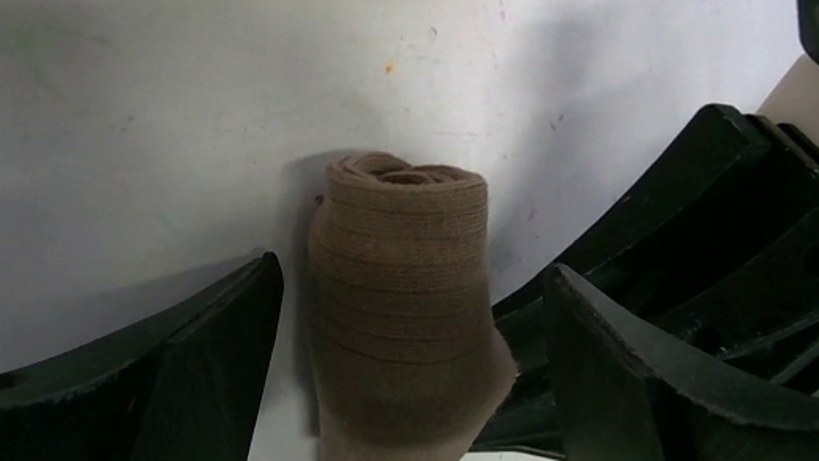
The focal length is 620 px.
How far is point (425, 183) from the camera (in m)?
0.136
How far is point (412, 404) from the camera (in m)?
0.140
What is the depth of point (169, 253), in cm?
13.4
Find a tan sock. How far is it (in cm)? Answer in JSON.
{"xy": [412, 362], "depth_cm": 13.7}
